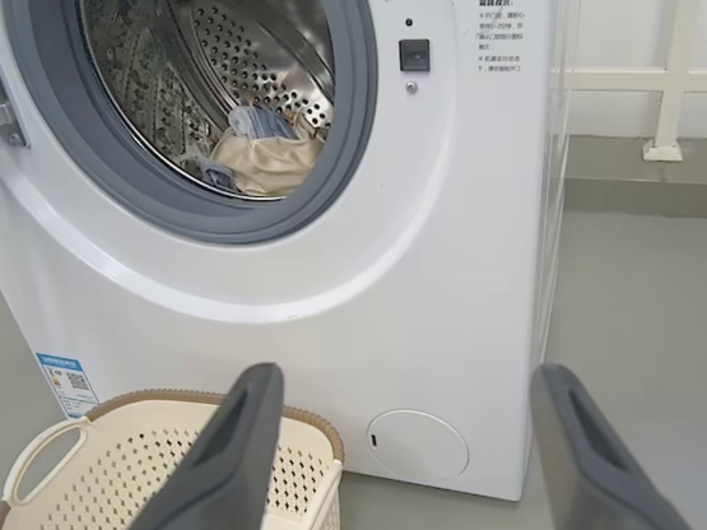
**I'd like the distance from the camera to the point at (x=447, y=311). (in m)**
Its depth is about 0.501 m.

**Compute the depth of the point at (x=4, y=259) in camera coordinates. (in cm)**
Its depth is about 65.5 cm.

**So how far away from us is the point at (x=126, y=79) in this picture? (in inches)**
Its depth is about 28.9 in.

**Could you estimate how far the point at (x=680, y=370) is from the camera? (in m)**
0.766 m.

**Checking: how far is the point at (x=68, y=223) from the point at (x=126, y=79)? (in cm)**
Just about 21.1 cm.

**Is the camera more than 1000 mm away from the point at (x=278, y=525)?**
No.

